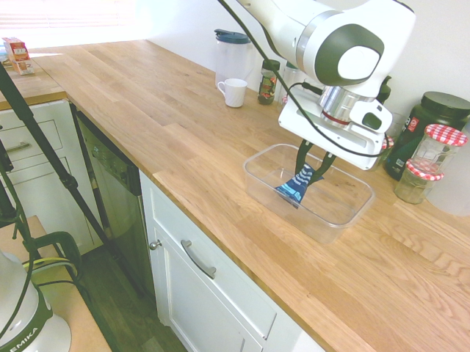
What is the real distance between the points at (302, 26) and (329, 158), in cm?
25.0
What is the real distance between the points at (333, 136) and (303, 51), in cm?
18.4
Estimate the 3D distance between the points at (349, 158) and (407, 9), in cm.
24.1
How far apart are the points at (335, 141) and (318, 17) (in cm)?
22.0
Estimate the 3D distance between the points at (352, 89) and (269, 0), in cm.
18.6
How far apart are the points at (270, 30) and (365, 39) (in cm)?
15.0
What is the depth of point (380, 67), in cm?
43.2
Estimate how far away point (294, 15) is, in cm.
42.4
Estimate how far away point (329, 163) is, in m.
0.564
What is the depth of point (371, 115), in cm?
46.6
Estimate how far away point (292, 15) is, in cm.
42.6
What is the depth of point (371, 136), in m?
0.486
